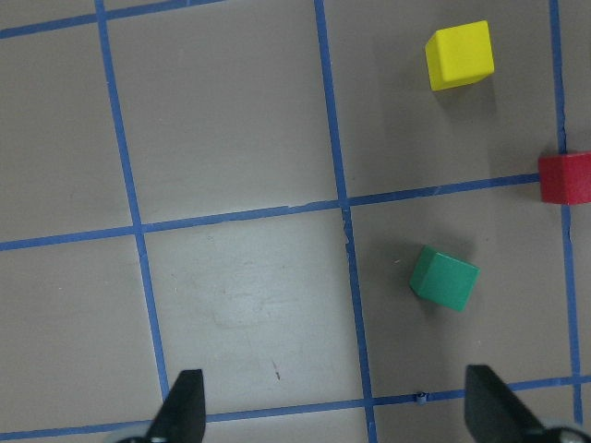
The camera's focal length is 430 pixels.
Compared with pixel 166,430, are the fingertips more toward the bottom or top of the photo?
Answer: top
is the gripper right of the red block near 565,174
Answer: no
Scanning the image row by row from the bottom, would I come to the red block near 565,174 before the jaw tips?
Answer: no
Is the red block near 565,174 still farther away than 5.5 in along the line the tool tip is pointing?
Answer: yes
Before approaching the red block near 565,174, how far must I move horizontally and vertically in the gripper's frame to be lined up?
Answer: right by 9.9 in, then up by 3.0 in
